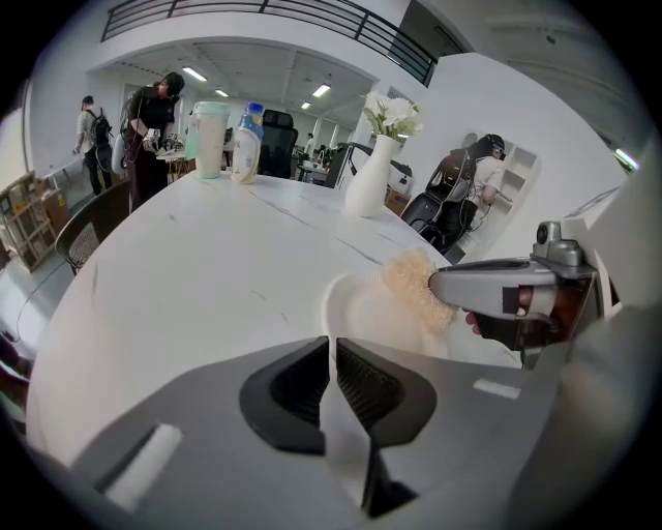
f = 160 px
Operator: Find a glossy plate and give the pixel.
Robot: 354,312
